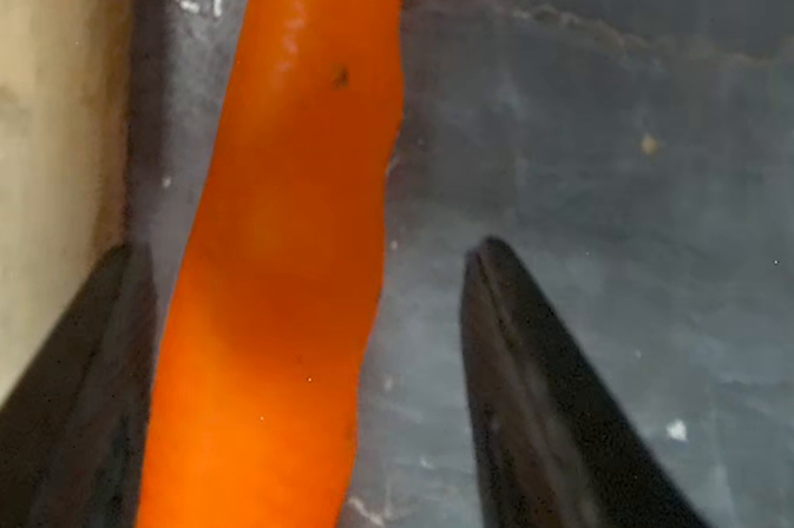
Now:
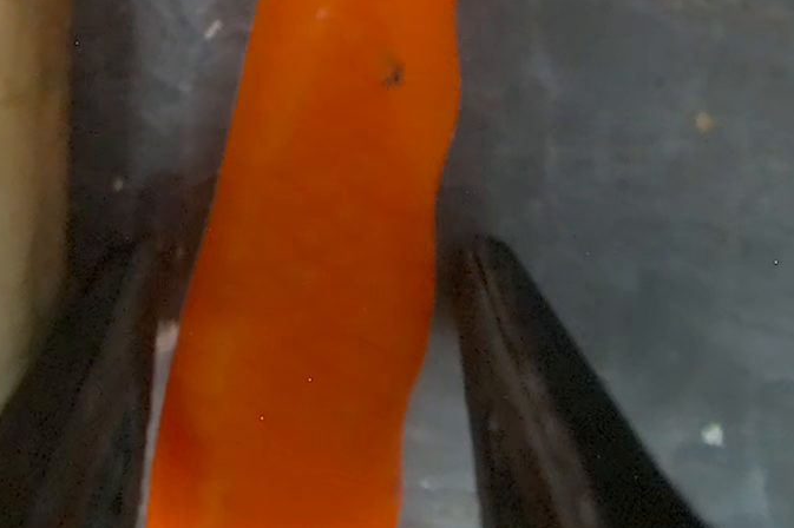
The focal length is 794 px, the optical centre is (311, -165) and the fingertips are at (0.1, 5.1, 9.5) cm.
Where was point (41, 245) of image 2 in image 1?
[105, 218]
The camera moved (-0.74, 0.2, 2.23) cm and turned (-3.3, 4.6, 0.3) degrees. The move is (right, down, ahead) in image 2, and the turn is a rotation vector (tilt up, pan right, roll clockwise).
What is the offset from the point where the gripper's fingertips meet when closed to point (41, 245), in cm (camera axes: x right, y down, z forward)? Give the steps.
In image 1: (105, 218)
Lens distortion: small
Without the rotation = (105, 218) rotated by (3.3, -4.6, -0.3) degrees = (44, 173)
Parallax in y = 173 − 245 = -72 px
Pixels from centre = 173 − (-165) = 338 px
Depth = (focal length × move down − pixels from centre × move ahead) / parallax = (794 × 0.2 − 338 × 2.23) / (-72) = (158.8 − 753.74) / (-72) = -594.94 / (-72) = 8.3 cm
Right of the camera ≈ -2.8 cm
Down from the camera ≈ 4.0 cm
From the fingertips = (right, down, depth) − fingertips = (-2.8, 4.0, 8.3) − (0.1, 5.1, 9.5) = (-2.9, -1.1, -1.2) cm
Between the fingers? maybe
